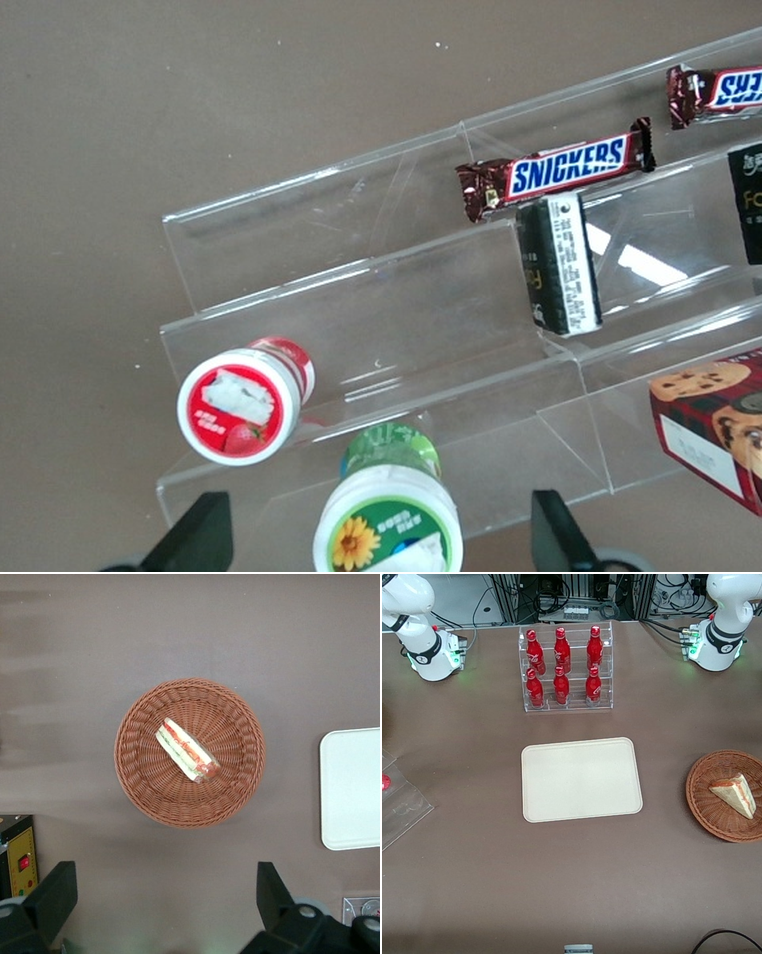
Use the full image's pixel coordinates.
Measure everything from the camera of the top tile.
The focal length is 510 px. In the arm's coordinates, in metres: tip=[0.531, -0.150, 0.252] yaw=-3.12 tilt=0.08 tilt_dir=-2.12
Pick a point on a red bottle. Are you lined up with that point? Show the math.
Red bottle: pixel (240, 398)
Spot straight below the gripper: (392, 366)
Gap right in the image ≈ -0.069 m
Gap up in the image ≈ 0.012 m (measured in the arm's xy plane; from this camera angle, the point appears below the landing spot)
Image right, in the arm's axes = (cos(yaw), sin(yaw)) = (cos(-3.12), sin(-3.12)) = (-1.000, -0.022)
Image up, in the arm's axes = (-sin(yaw), cos(yaw)) = (0.022, -1.000)
Move = gap right × image right + gap up × image up = -0.069 × (-1.000, -0.022) + 0.012 × (0.022, -1.000) = (0.069, -0.010) m
New position = tip + move = (0.531, -0.150) + (0.069, -0.010) = (0.600, -0.160) m
Length of the move = √(0.069² + (-0.010)²) = 0.070 m
Lined up (within 0.02 m)? 0.070 ≥ 0.02, so no
